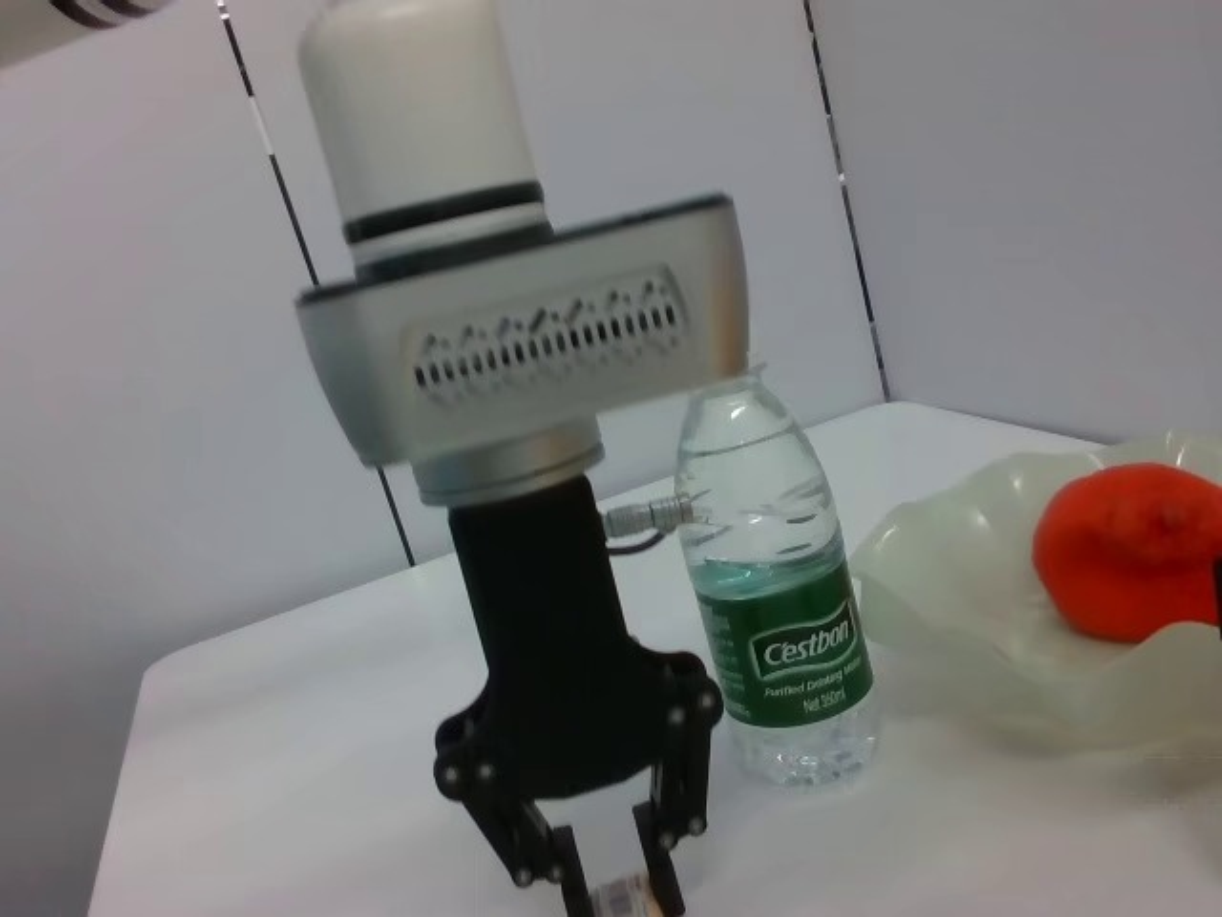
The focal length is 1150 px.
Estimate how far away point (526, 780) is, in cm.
33.8
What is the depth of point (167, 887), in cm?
50.4
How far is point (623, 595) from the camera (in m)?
0.70
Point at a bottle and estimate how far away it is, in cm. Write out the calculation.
Pixel: (760, 539)
Edges: (697, 599), (844, 562)
Span in pixels = sqrt((844 - 697)^2 + (599 - 562)^2) = 152 px
Actual span ≈ 5.6 cm
Distance from the camera = focal length * actual span / span in pixels = 1150 * 5.6 / 152 = 42.4 cm
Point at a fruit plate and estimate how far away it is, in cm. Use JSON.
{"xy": [957, 600], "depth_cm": 52.1}
